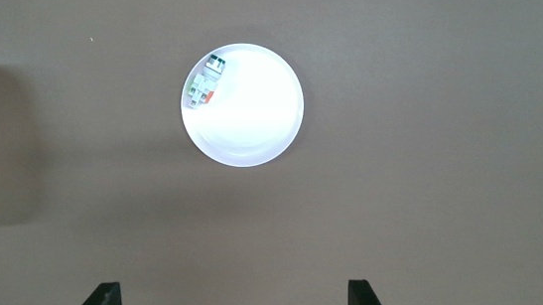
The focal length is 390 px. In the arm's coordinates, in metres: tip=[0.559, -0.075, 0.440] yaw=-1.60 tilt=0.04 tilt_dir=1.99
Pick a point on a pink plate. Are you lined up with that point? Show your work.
Pink plate: pixel (258, 132)
Going straight down, the gripper lands at: (261, 149)
Offset right in the picture ≈ -0.004 m
Offset up in the picture ≈ 0.026 m
Picture right, in the arm's axes = (cos(yaw), sin(yaw)) = (cos(-1.60), sin(-1.60)) = (-0.029, -1.000)
Picture up, in the arm's axes = (-sin(yaw), cos(yaw)) = (1.000, -0.029)
Move = offset right × picture right + offset up × picture up = -0.004 × (-0.029, -1.000) + 0.026 × (1.000, -0.029) = (0.026, 0.003) m
Target = tip + move = (0.559, -0.075) + (0.026, 0.003) = (0.585, -0.072) m
Length of the move = √(0.026² + 0.003²) = 0.026 m
Lined up (within 0.02 m)? 0.026 ≥ 0.02, so no
